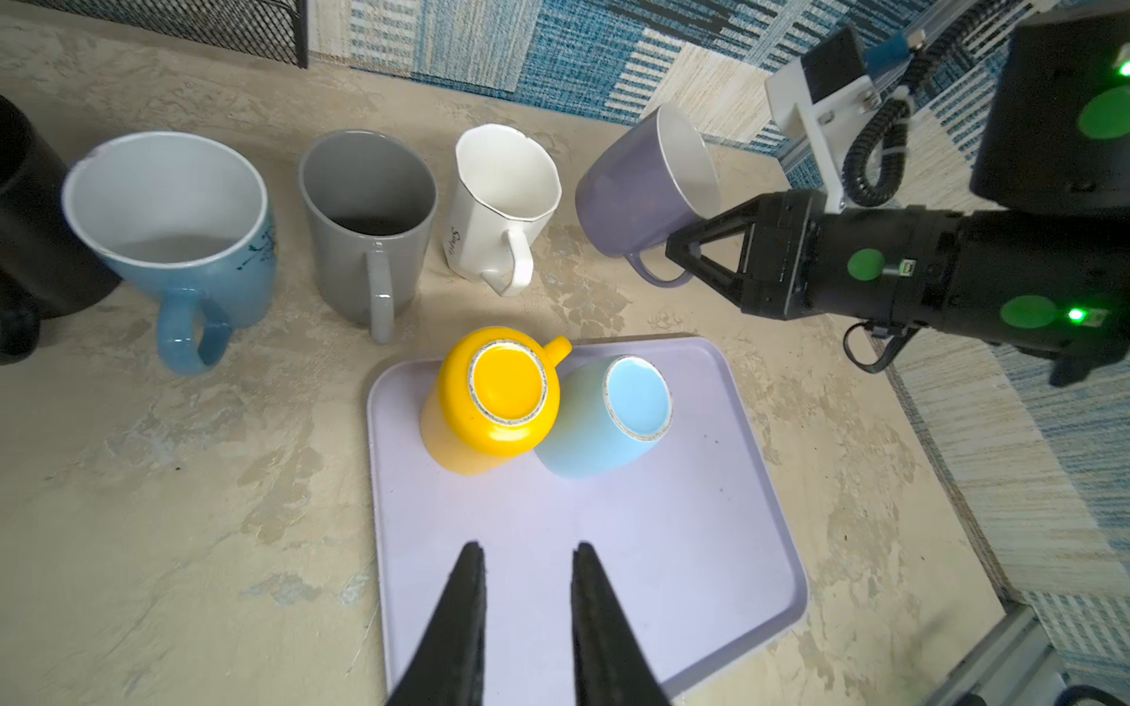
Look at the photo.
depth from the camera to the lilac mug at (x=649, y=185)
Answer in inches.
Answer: The distance from the camera to the lilac mug at (x=649, y=185) is 10.8 in.
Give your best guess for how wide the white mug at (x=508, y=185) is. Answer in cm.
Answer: A gripper closing on the white mug at (x=508, y=185) needs an opening of about 6.8 cm.
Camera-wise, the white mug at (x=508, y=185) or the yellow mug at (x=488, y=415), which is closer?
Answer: The nearer to the camera, of the white mug at (x=508, y=185) and the yellow mug at (x=488, y=415), is the yellow mug.
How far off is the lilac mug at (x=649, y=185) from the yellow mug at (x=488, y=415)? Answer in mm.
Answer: The Euclidean distance from the yellow mug at (x=488, y=415) to the lilac mug at (x=649, y=185) measures 183 mm.
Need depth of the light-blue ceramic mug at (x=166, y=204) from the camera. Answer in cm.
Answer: Seen from the camera, the light-blue ceramic mug at (x=166, y=204) lies at a depth of 23.9 cm.
